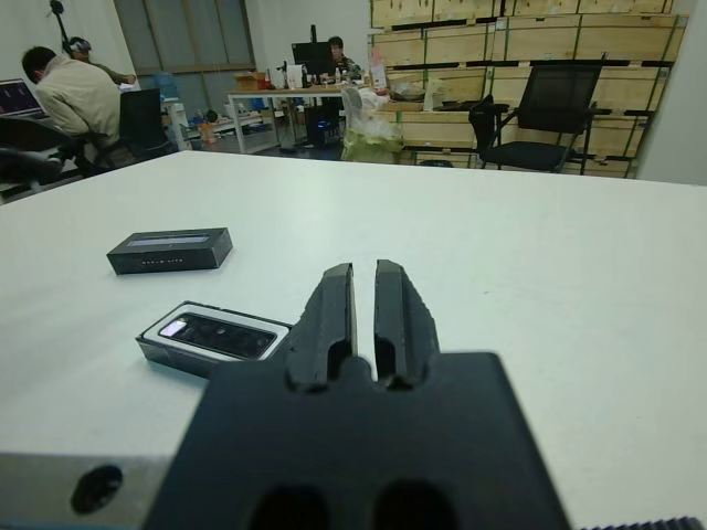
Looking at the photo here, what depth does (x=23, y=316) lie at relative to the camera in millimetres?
299

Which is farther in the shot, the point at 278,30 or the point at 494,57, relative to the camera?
the point at 278,30

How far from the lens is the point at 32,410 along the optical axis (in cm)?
21.1

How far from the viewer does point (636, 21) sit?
1.821m

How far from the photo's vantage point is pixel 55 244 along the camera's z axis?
0.431m

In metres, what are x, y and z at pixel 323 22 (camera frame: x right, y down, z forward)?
(-0.488, -3.035, 3.786)

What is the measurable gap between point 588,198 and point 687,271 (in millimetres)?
202

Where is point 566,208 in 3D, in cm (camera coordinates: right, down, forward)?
(27.6, -10.3, 44.9)

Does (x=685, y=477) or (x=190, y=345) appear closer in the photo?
(x=685, y=477)

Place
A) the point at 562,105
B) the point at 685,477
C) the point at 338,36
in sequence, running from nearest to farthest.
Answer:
the point at 685,477 → the point at 562,105 → the point at 338,36

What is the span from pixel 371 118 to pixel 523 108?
3.336 feet

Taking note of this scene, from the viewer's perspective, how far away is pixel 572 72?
186.0 centimetres

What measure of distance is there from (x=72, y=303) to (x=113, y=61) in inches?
175.95

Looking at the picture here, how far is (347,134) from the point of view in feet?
8.079

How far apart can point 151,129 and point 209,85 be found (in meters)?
2.936

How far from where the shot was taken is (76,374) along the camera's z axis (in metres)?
0.237

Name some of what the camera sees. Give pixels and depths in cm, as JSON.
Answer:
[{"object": "box", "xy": [215, 337], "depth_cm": 23.4}, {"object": "person", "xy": [72, 93], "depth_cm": 166.2}]

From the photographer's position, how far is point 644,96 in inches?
75.86
